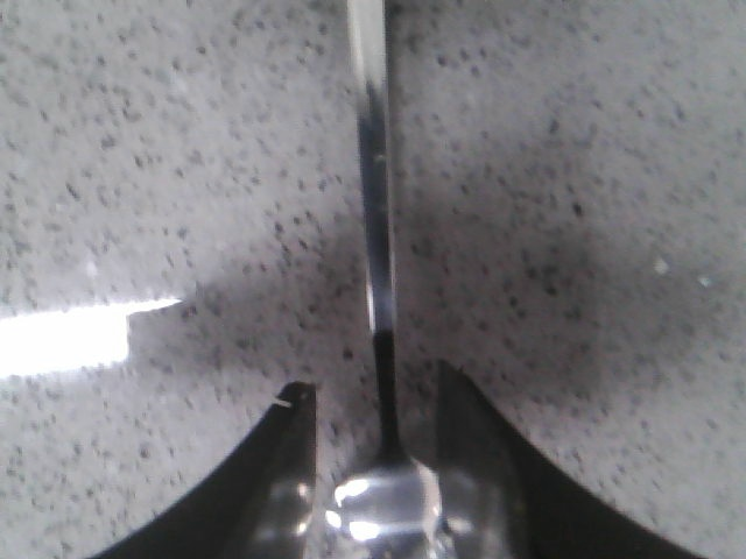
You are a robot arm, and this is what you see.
how far from the spoon are the gripper tips right now
Use mm. Tell me briefly.
I estimate 47 mm.
